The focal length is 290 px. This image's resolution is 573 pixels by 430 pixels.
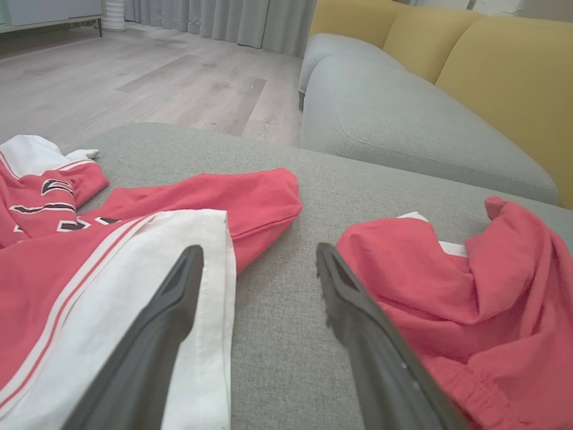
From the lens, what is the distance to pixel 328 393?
17.0 centimetres

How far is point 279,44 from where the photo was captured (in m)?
3.40

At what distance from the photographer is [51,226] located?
7.07 inches

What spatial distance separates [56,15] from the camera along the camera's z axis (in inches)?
71.26

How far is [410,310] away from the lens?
19.6 centimetres

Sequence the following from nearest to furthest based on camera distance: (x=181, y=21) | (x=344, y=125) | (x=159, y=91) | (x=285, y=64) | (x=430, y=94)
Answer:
1. (x=344, y=125)
2. (x=430, y=94)
3. (x=159, y=91)
4. (x=285, y=64)
5. (x=181, y=21)

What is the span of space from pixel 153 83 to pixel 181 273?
1.92 metres

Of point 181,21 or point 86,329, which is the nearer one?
point 86,329

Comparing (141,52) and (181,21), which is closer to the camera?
(141,52)

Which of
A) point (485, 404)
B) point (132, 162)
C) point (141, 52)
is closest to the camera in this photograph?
point (485, 404)

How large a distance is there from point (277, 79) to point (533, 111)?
1.80 meters

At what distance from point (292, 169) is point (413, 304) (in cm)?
22.6

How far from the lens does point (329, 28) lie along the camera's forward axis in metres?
2.54

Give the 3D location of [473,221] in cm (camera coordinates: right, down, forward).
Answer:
(21.6, 0.8, 35.6)

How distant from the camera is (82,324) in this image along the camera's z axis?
14.2 cm

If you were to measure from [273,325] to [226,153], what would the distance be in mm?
254

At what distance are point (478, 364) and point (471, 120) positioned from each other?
2.989 feet

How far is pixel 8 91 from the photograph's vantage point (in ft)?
3.95

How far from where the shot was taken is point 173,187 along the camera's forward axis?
0.24m

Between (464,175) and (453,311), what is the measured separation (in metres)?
0.57

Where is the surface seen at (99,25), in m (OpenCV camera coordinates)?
(-1.600, -1.632, 2.358)

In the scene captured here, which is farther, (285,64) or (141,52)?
(285,64)

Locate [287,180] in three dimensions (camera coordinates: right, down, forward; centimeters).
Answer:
(0.0, -3.3, 28.5)
